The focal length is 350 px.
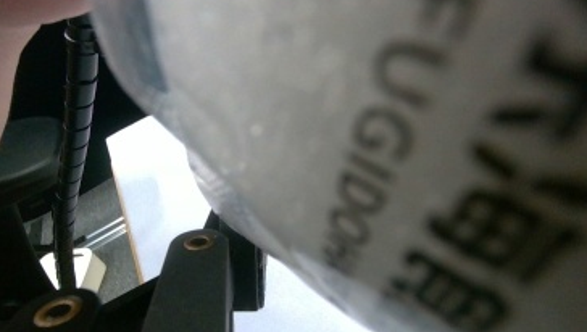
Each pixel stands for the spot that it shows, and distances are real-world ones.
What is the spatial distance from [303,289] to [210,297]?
16.6cm

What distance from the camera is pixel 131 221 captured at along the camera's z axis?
0.308m

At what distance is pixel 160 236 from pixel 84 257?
101.9 cm

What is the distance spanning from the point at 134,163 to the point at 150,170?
2.7 cm

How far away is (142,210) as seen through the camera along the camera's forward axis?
0.313 metres

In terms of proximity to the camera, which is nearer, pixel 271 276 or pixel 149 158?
pixel 271 276

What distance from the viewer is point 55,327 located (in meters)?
0.062

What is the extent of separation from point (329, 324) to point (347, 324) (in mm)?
10

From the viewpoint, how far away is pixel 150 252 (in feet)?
0.911

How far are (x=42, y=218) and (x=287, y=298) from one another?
150.0 cm

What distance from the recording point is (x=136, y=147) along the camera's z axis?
1.247ft

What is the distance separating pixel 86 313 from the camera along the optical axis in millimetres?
66

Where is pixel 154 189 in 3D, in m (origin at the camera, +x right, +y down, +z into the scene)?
(-0.132, 0.022, 0.327)

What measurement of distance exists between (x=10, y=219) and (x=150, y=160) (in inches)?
4.97

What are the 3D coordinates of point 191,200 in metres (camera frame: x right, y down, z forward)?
(-0.090, 0.030, 0.305)

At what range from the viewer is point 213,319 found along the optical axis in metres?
0.062

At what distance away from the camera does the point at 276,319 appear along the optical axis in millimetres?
214

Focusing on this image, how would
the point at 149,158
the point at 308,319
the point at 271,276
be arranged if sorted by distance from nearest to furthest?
the point at 308,319 → the point at 271,276 → the point at 149,158

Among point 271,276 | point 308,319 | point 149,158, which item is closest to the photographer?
point 308,319

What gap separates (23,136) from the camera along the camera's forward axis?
271 millimetres

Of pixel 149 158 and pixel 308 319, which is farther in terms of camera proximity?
pixel 149 158

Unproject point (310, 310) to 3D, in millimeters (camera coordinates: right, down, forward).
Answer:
(10, 88, 213)
